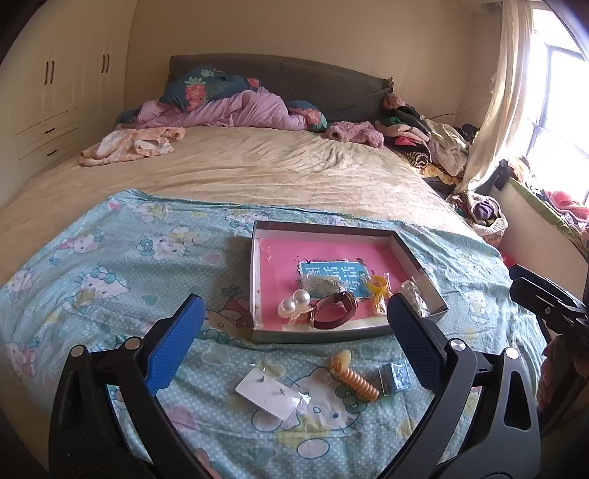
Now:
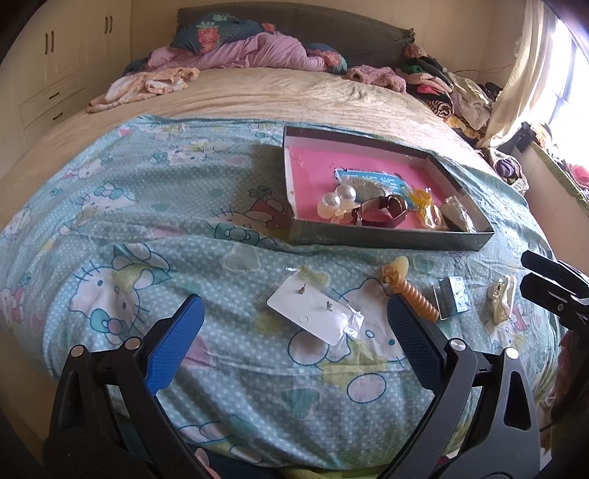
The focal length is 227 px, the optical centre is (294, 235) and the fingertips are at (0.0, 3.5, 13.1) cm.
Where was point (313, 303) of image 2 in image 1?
[270, 389]
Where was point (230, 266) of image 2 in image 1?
[207, 361]
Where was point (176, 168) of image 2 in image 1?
[161, 262]
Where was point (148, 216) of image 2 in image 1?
[141, 311]
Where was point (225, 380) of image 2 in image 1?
[207, 439]
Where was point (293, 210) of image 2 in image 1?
[254, 319]
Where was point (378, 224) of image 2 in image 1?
[327, 324]
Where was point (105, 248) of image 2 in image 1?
[108, 337]
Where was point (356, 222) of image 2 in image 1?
[309, 321]
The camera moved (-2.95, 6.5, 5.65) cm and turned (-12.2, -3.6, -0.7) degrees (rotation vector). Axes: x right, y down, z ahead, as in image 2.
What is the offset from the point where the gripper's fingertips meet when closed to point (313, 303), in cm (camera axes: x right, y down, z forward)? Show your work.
Match in image 1: (270, 389)
Lens distortion: too large to triangulate
Estimated depth ≈ 18.3 cm
Right of the camera ≈ 1.6 cm
Down from the camera ≈ 5.7 cm
Offset = (right, down, depth) − fingertips = (1.6, 5.7, 18.3) − (0.0, 3.5, 13.1) = (1.6, 2.2, 5.2) cm
Is that point where the fingertips would close? no
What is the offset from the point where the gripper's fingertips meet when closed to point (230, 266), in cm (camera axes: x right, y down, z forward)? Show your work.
Match in image 1: (207, 361)
Lens distortion: too large to triangulate
Estimated depth ≈ 19.0 cm
Right of the camera ≈ -5.5 cm
Down from the camera ≈ 2.8 cm
Offset = (right, down, depth) − fingertips = (-5.5, 2.8, 19.0) − (0.0, 3.5, 13.1) = (-5.5, -0.7, 5.9) cm
Is that point where the fingertips would close? no
